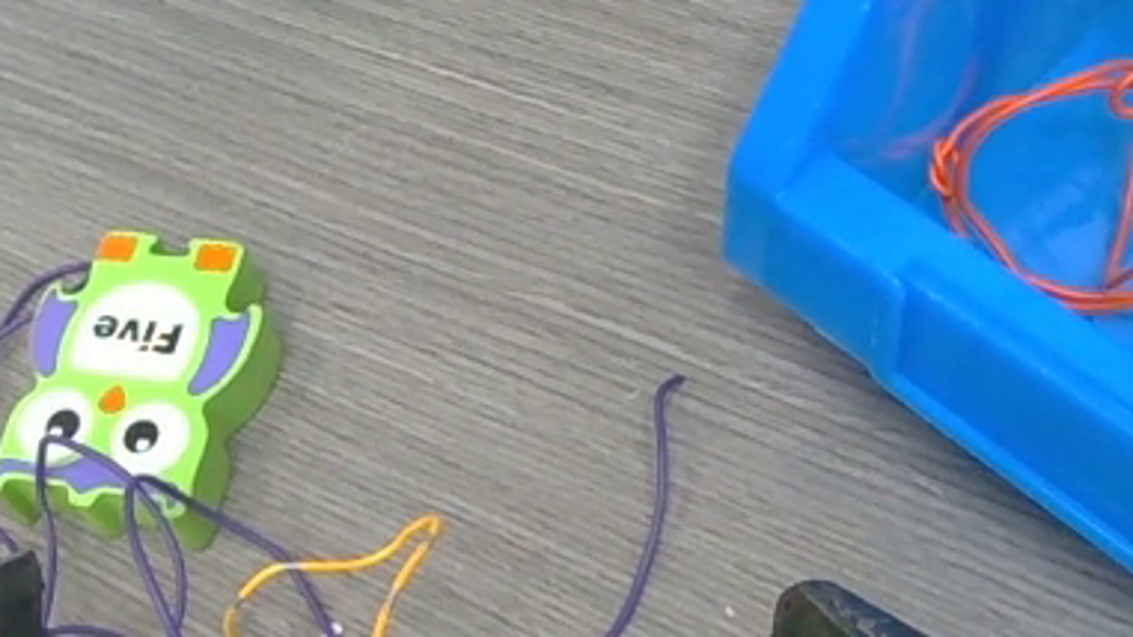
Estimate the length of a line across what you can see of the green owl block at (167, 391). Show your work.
Real span ≈ 5.4 cm
Edge pixels: (27, 349), (251, 417)
Span in the image = √((251 - 27)² + (417 - 349)²) = 234 px
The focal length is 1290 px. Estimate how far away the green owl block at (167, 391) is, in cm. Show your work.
Depth = focal length × real span / span in the image = 1290 × 5.4 / 234 = 29.8 cm
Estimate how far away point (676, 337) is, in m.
0.289
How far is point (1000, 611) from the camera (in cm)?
25.1
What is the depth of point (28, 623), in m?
0.148
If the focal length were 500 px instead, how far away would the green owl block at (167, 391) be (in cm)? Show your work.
Depth = focal length × real span / span in the image = 500 × 5.4 / 234 = 11.5 cm
